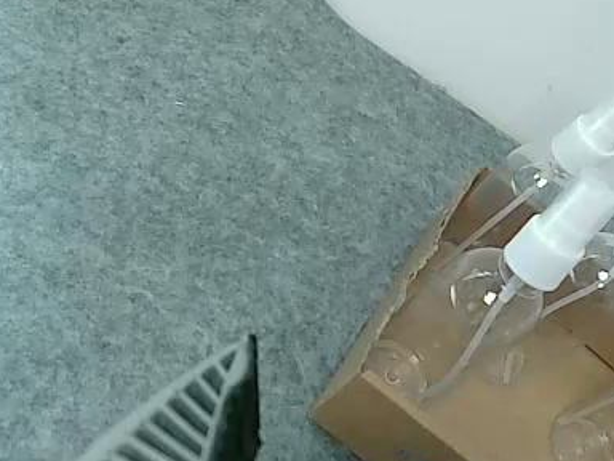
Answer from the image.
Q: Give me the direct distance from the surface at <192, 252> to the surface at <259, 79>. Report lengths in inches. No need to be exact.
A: 5 in
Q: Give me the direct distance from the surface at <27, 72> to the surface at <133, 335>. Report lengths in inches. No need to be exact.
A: 6 in
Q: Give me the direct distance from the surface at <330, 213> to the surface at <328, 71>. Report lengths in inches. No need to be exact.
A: 4 in
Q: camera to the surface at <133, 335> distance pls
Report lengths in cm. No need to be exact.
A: 31 cm
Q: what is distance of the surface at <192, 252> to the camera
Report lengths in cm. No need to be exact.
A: 35 cm
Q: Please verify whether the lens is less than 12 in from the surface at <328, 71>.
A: No
